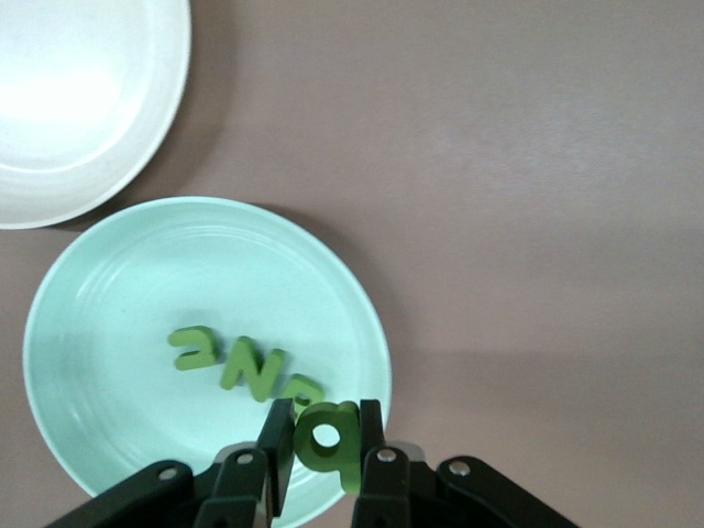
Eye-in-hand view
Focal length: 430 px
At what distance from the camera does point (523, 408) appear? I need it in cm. 25.9 centimetres
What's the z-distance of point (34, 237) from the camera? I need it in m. 0.248 metres
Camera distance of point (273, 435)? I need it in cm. 13.2 centimetres
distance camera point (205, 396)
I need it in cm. 25.7 centimetres
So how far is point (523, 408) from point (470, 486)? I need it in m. 0.178 metres
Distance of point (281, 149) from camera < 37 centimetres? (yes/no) yes
